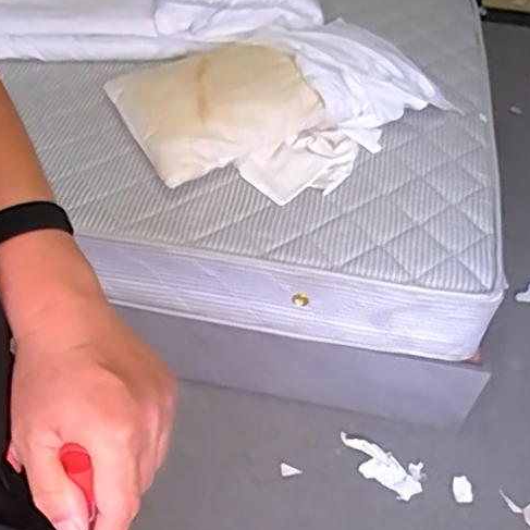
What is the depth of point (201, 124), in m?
1.49
